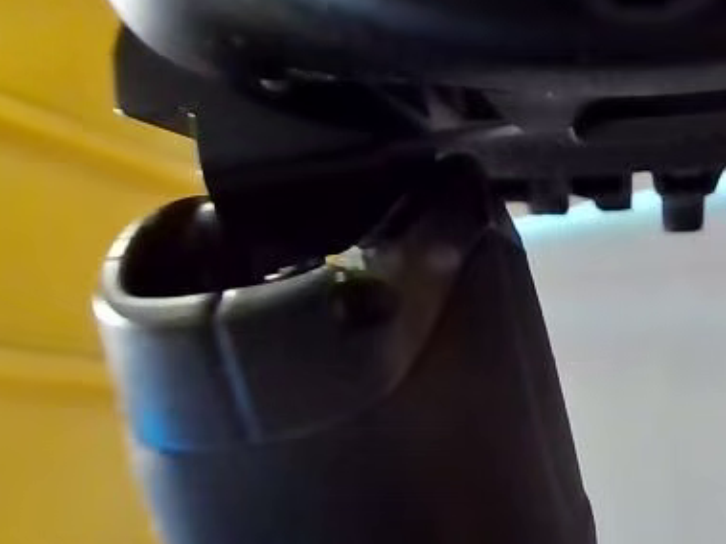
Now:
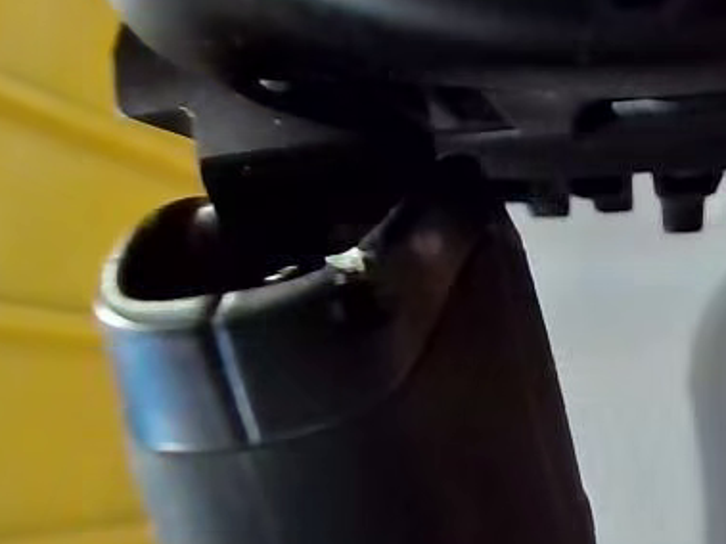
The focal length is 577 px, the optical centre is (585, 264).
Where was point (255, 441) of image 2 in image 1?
on the gripper
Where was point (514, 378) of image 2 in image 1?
on the gripper
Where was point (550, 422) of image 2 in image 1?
on the gripper
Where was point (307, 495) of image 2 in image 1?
on the gripper
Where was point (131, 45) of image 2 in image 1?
on the gripper
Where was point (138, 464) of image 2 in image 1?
on the gripper
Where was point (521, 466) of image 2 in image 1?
on the gripper
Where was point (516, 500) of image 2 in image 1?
on the gripper
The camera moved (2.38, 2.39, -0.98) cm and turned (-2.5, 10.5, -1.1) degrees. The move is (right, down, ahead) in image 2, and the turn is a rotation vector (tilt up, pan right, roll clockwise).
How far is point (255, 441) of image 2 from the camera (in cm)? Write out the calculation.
Match in image 1: it moves with the camera, so can't triangulate
Estimated depth: about 5.0 cm
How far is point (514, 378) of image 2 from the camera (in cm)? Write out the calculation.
Match in image 1: it moves with the camera, so can't triangulate
Estimated depth: about 6.4 cm
